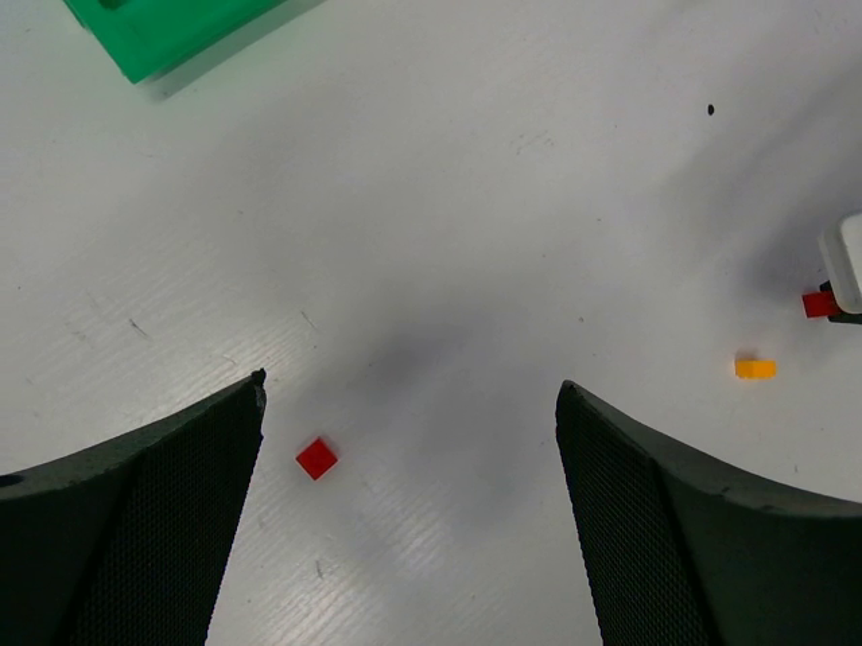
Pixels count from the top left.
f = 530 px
Q: Which half of the photo could be discarded by mistake without losing the white container at [842, 238], left or right?
A: Left
Q: If the left and right halves of the photo were swapped, would the white container at [842, 238] end up in the right half?
A: No
